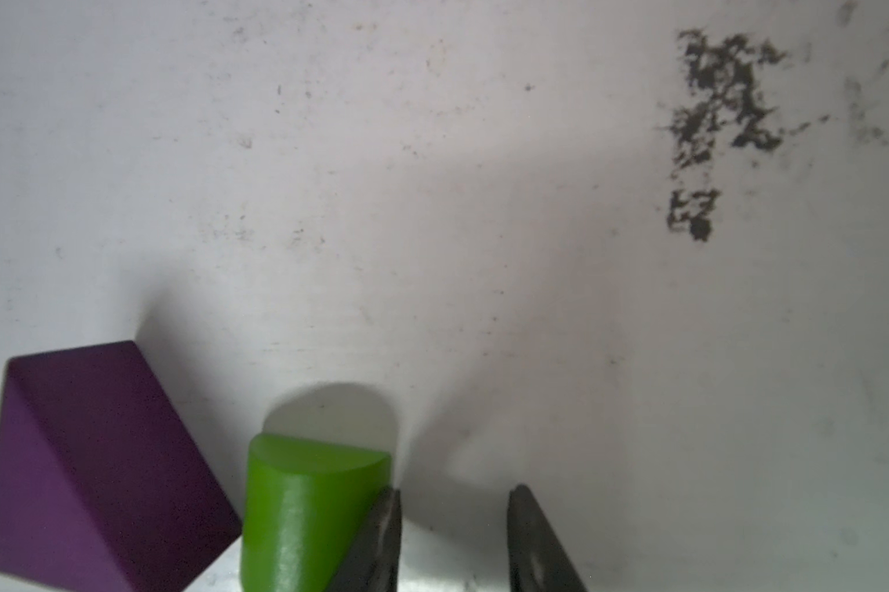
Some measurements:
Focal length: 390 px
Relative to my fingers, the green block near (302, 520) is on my left.
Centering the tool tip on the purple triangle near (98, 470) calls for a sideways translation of 3.0in left.
